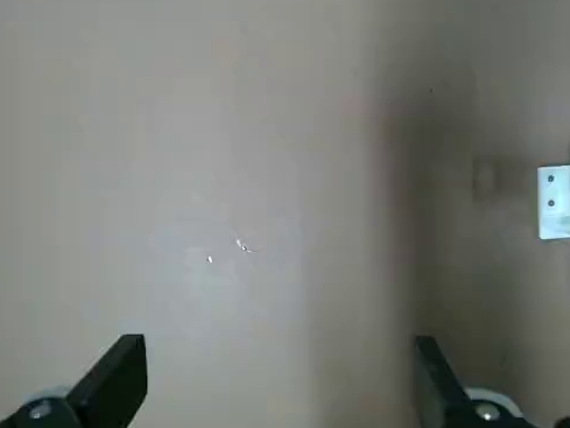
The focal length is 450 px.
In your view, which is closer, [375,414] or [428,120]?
[428,120]

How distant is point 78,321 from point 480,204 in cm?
59.3

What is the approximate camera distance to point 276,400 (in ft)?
2.206

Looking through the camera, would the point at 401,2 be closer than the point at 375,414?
Yes

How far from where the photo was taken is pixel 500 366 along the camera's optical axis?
64.6 cm

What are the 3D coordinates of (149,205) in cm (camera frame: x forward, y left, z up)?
(63.5, 18.6, 1.2)

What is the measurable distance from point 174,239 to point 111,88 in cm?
22.2

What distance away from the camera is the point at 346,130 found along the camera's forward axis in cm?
60.4

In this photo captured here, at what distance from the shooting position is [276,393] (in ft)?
2.200

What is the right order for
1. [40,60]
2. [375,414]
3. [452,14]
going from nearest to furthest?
1. [452,14]
2. [40,60]
3. [375,414]

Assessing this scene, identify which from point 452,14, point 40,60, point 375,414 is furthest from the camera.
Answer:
point 375,414

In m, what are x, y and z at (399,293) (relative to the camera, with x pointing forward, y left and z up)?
(0.637, -0.162, -0.112)

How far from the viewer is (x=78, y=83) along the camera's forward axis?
612mm

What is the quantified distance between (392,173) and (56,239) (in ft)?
1.566

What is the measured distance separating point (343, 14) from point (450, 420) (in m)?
0.573

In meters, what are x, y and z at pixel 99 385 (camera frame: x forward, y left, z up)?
(0.114, 0.045, -0.042)

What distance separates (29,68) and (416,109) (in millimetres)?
523

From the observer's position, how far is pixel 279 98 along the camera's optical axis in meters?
0.602

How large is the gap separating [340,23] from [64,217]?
1.516ft

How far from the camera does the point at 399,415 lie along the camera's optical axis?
2.189 ft

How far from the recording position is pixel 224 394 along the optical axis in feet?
2.214

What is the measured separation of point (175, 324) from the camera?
0.661 metres

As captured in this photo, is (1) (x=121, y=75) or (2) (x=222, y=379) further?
(2) (x=222, y=379)
